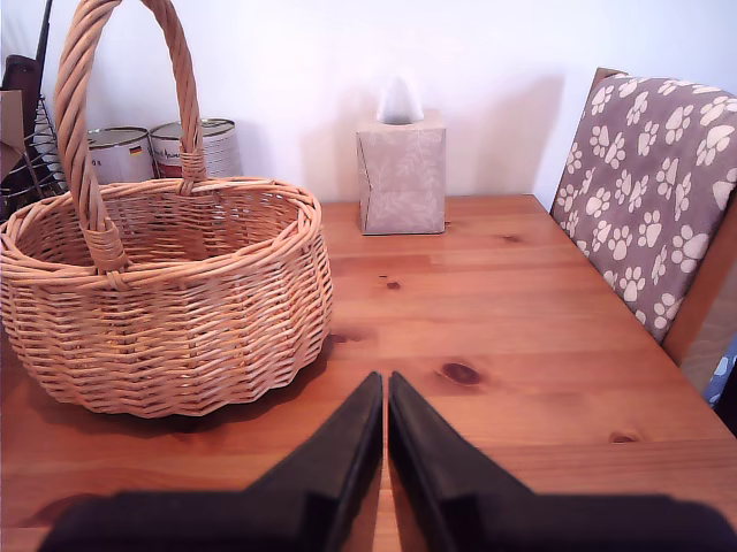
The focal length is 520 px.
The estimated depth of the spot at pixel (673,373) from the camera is 37cm.
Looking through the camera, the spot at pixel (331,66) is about 65cm away.
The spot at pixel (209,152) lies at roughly 62cm from the camera.
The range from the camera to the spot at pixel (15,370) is 41cm.
